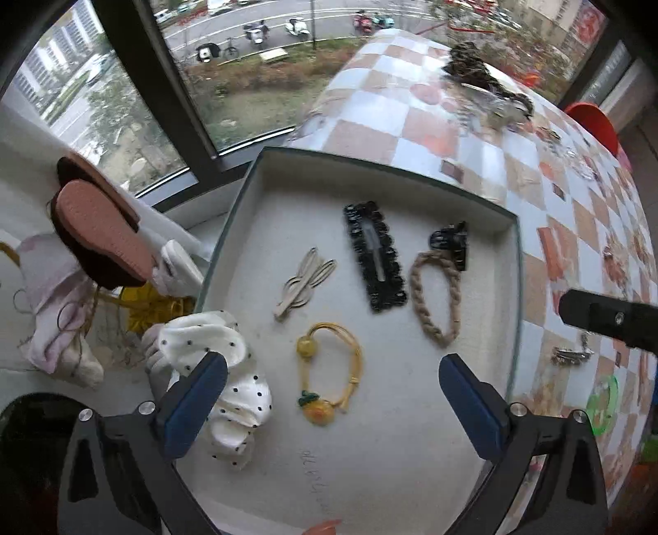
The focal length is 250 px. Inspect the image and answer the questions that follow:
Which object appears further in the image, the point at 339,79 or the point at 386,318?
the point at 339,79

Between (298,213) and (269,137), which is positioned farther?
(269,137)

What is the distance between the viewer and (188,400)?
70 mm

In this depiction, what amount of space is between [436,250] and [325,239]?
83 millimetres

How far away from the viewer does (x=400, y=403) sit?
0.155 metres

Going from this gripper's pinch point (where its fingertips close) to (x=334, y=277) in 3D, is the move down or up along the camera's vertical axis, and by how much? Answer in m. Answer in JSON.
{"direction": "up", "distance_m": 0.037}

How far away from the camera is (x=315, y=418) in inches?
5.79

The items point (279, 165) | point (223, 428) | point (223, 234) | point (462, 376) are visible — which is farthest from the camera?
point (279, 165)

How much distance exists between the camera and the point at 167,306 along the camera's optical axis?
0.624 metres

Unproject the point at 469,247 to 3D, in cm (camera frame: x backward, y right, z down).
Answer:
(-18.6, 11.3, -2.7)

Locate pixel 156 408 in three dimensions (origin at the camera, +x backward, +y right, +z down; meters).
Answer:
(-0.060, -0.057, 0.042)

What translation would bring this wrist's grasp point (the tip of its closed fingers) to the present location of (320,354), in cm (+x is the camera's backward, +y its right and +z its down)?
(-3.2, -0.7, 1.4)

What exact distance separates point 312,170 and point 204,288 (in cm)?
11.5

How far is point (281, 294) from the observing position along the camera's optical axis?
172 millimetres

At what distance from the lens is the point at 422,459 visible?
14.4cm

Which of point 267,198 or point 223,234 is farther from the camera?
point 267,198

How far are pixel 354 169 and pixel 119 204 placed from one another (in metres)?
0.454

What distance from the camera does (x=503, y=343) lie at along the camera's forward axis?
0.153 metres

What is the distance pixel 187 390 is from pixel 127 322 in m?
0.845

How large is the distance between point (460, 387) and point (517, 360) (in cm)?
9.5

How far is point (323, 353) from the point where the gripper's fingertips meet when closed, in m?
0.035

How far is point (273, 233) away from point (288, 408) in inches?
4.90

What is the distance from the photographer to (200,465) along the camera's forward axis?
13.9cm

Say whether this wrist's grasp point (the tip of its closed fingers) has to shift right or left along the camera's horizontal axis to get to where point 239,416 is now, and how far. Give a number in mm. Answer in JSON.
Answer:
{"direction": "left", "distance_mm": 51}

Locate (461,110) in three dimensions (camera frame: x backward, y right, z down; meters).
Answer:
(-0.238, 0.166, -0.218)

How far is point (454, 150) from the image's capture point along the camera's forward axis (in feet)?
0.709

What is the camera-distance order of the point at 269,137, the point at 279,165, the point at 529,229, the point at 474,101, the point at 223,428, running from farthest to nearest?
1. the point at 269,137
2. the point at 474,101
3. the point at 529,229
4. the point at 279,165
5. the point at 223,428
